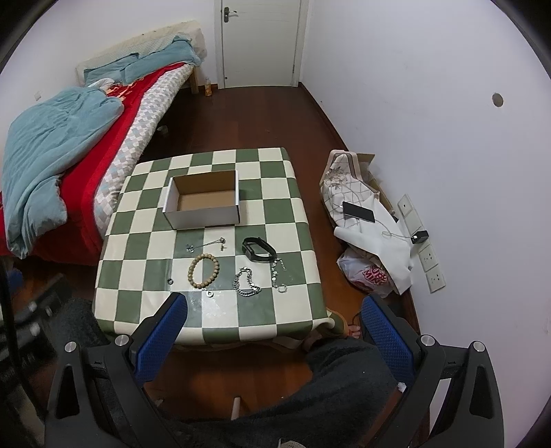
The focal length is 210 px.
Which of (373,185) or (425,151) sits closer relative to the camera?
(425,151)

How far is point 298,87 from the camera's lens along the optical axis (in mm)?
2110

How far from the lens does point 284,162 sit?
2.147ft

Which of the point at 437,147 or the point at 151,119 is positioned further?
the point at 151,119

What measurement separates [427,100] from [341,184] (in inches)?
22.82

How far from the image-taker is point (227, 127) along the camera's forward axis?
1.52 m

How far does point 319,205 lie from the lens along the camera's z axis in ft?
3.78

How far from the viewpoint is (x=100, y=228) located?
53.6 cm

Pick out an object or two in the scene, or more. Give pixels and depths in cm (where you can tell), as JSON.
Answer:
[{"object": "chain", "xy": [247, 283]}, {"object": "beads", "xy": [203, 271], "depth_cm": 45.4}, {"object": "band", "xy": [259, 254]}, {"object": "box", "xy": [203, 215], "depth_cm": 47.5}]

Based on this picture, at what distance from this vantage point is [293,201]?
0.57m

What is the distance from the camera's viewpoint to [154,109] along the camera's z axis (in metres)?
0.88

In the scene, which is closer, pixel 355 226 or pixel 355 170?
pixel 355 226

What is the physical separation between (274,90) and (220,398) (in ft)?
8.73

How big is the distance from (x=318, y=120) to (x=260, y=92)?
82.3 cm

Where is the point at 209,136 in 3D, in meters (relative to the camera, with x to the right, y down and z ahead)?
(-0.497, -0.748, 1.449)

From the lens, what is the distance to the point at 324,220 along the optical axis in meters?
1.10

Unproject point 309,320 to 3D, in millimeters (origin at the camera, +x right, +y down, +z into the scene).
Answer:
(72, 179, 412)

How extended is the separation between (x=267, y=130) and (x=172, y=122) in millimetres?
897
